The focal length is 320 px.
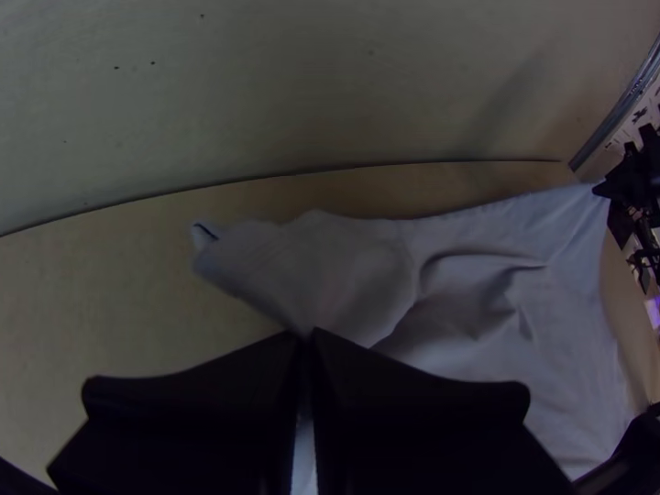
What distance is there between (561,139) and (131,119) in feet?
2.80

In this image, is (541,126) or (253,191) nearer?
(253,191)

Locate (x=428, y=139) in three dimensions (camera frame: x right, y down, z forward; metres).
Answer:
(0.141, -0.152, 0.416)

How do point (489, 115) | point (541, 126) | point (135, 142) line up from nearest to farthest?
point (135, 142) < point (489, 115) < point (541, 126)

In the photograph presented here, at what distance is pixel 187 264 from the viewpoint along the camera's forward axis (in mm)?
253

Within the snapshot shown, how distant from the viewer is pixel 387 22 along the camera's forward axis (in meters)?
0.23

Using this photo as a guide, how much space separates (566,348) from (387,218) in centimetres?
32.1

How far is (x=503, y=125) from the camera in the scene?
0.45m

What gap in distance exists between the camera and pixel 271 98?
26.4cm

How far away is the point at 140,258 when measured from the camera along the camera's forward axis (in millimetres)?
241

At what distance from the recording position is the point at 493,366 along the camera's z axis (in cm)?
28.7

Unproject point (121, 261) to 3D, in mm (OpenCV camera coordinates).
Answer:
(-181, 12, 234)

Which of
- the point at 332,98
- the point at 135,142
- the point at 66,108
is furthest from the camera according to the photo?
the point at 332,98

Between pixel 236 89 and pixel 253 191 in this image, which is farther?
pixel 253 191

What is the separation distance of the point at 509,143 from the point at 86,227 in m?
0.67

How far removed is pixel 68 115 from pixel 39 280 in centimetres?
15.0

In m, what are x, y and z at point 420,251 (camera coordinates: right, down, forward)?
(0.094, 0.004, 0.320)

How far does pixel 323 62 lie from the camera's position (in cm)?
25.0

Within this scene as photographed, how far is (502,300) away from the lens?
13.12 inches

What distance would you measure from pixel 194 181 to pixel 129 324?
16.5 centimetres

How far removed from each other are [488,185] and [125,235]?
50.1 cm

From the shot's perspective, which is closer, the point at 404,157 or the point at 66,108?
the point at 66,108

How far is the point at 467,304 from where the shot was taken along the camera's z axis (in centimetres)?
31.8
